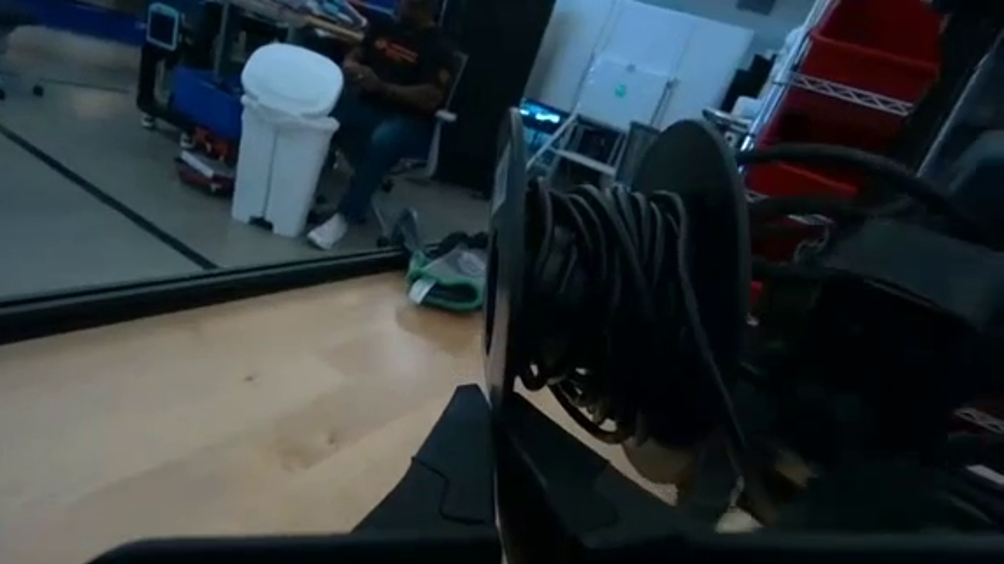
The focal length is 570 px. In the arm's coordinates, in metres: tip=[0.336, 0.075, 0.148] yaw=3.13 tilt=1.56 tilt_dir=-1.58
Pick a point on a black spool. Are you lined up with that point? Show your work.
Black spool: pixel (636, 283)
Where the gripper would land if lowered straight down: (498, 419)
Error right in the image ≈ 0.016 m
Error up in the image ≈ 0.009 m
Image right, in the arm's axes = (cos(yaw), sin(yaw)) = (cos(3.13), sin(3.13)) = (-1.000, 0.012)
Image up, in the arm's axes = (-sin(yaw), cos(yaw)) = (-0.012, -1.000)
Move = error right × image right + error up × image up = 0.016 × (-1.000, 0.012) + 0.009 × (-0.012, -1.000) = (-0.016, -0.009) m
Target = tip + move = (0.336, 0.075) + (-0.016, -0.009) = (0.320, 0.066) m
Distance to move = √((-0.016)² + (-0.009)²) = 0.018 m
Lined up (within 0.02 m)? 0.018 < 0.02, so yes
